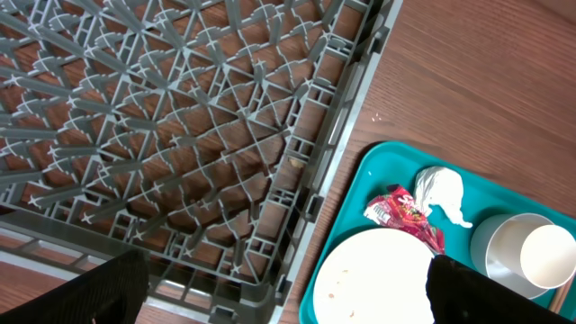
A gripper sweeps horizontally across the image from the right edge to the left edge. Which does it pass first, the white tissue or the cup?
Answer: the cup
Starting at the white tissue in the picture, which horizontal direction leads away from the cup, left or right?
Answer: left
